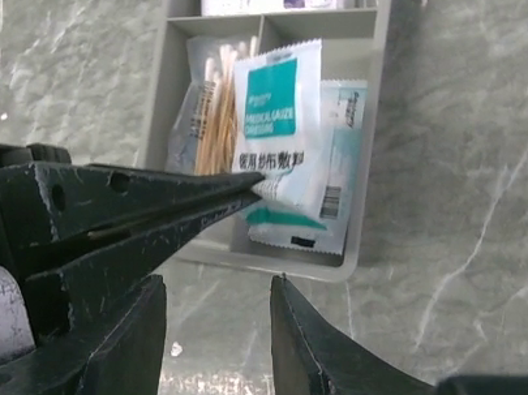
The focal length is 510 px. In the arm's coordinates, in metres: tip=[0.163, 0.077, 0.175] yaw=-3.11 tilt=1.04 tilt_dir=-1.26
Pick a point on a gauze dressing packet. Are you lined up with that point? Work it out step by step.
Gauze dressing packet: pixel (283, 144)
Spot straight below the gripper: (333, 280)
Error right in the image: about -0.005 m
Error up in the image: about 0.059 m
Image right, in the arm's axes = (cos(yaw), sin(yaw)) = (cos(-3.11), sin(-3.11)) = (-1.000, -0.032)
Image up, in the arm's axes = (-sin(yaw), cos(yaw)) = (0.032, -1.000)
Move = error right * image right + error up * image up = -0.005 * (-1.000, -0.032) + 0.059 * (0.032, -1.000) = (0.007, -0.059) m
Target = tip + move = (0.163, 0.077) + (0.007, -0.059) = (0.170, 0.018) m
Distance to move = sqrt(0.007^2 + (-0.059)^2) = 0.059 m
Lined up (within 0.02 m)? 0.059 >= 0.02, so no
